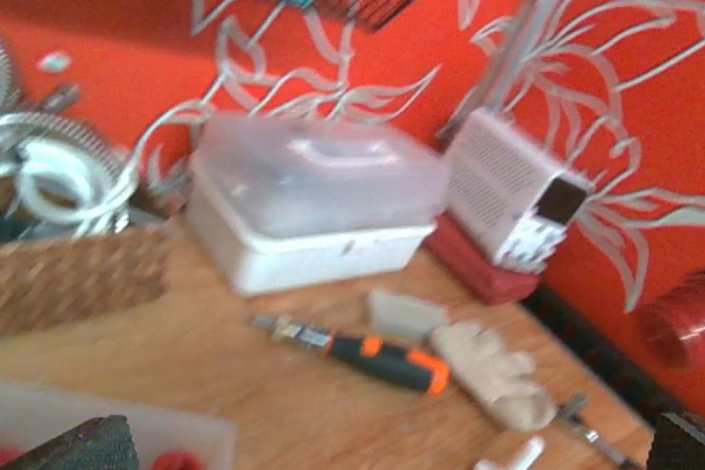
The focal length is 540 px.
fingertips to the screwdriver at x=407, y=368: 0.409 m
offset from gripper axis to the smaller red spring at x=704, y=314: right by 0.118 m and down by 0.037 m
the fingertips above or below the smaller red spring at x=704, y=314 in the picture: below
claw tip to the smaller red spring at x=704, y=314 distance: 0.160 m
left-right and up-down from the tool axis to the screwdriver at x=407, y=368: right by 0.014 m and down by 0.240 m
